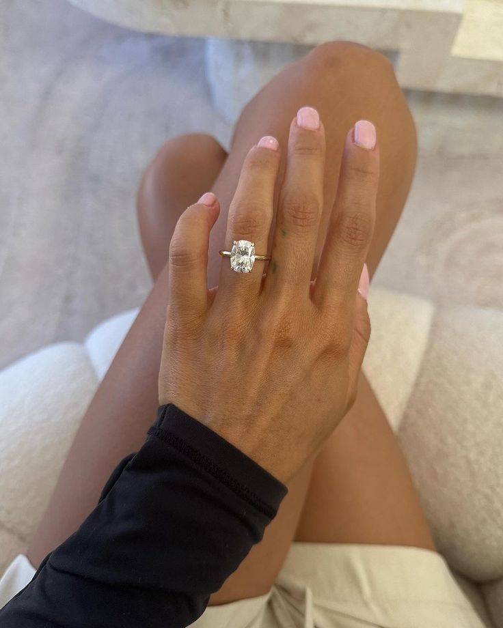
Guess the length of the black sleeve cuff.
8.3 cm end to end.
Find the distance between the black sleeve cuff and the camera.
41.2 cm or so.
